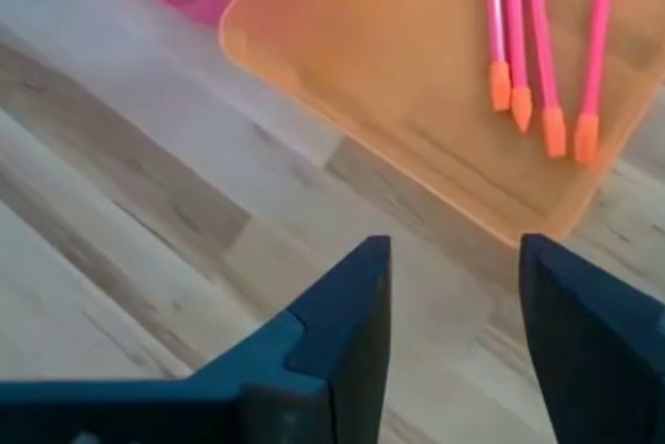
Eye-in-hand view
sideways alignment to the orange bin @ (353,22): 1.6 in to the left
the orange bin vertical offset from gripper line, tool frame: 0.5 in up
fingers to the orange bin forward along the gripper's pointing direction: 9.7 in
